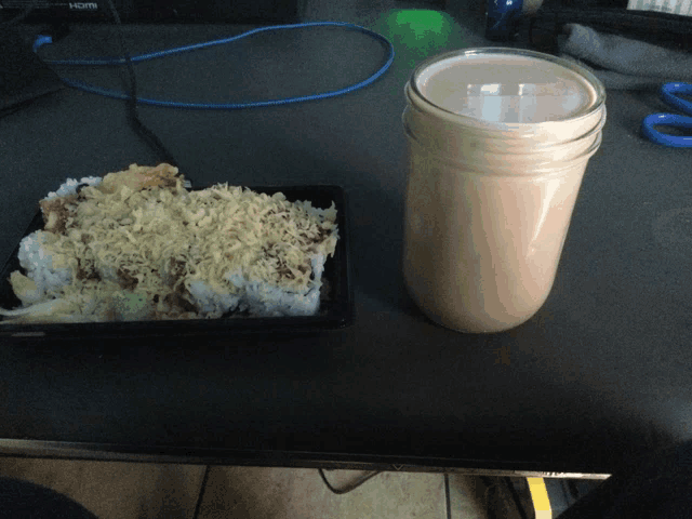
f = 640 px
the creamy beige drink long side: 4.8 inches
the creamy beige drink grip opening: 2.8 inches
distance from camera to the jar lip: 11.7 inches
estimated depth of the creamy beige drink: 10.2 inches
